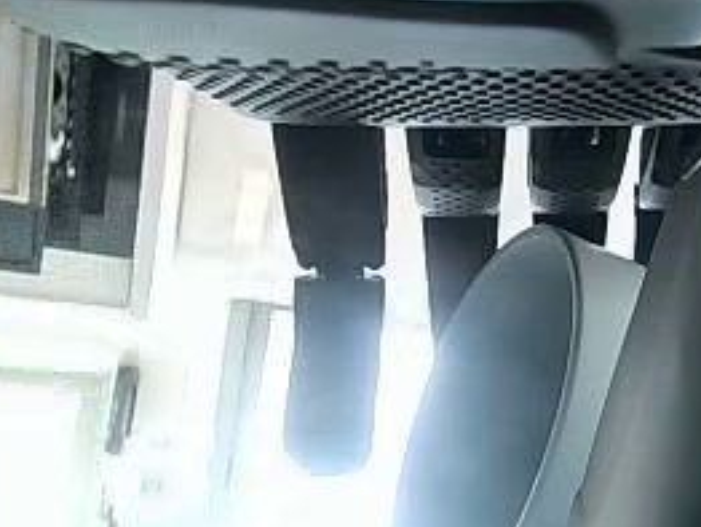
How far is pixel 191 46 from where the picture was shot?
0.236ft

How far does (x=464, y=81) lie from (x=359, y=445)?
0.089 metres

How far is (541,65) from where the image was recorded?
67 millimetres

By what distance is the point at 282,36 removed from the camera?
68 mm

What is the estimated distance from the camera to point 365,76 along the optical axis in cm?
8.7

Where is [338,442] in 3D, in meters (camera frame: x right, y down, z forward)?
(-0.002, 0.034, 0.157)

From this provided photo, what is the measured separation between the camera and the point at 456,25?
2.41 inches

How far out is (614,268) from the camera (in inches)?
4.86

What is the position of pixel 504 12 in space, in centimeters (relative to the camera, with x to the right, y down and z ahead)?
(1.1, -1.8, 5.8)

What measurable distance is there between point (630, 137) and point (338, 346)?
0.068 meters

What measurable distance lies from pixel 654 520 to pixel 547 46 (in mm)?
40

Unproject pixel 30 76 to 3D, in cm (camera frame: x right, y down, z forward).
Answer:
(-46.4, -27.8, 132.8)

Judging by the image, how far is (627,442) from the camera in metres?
0.070

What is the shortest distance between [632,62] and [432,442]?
9.8cm

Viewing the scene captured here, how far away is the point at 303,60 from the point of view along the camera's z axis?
74mm

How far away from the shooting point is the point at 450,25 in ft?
0.201

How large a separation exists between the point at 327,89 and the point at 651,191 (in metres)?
0.066

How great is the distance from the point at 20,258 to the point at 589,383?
142.9 cm
